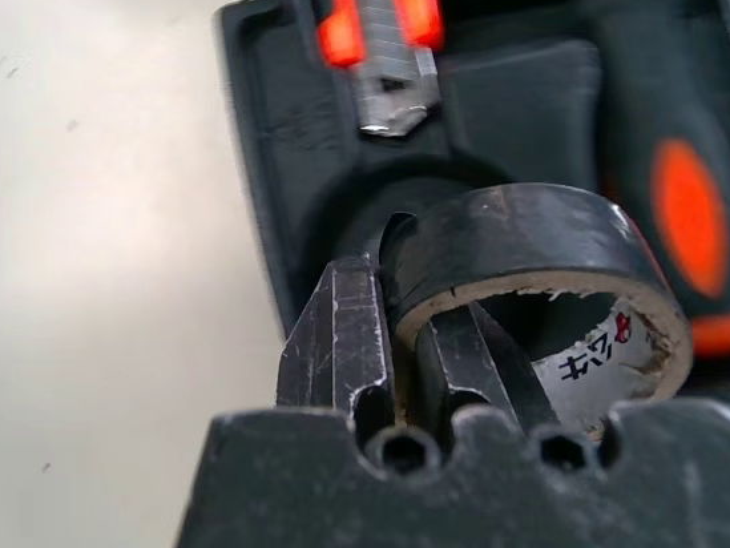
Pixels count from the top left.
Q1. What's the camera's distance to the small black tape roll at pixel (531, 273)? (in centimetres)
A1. I'd say 6.8 centimetres.

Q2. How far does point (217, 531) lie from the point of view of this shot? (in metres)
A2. Depth: 0.044 metres.

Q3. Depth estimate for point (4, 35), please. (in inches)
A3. That's 6.0 inches.

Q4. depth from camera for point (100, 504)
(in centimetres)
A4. Point (100, 504) sits about 13.3 centimetres away.

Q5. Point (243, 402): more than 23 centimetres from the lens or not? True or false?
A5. False.

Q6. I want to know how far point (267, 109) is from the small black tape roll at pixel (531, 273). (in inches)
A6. About 3.0 inches apart.

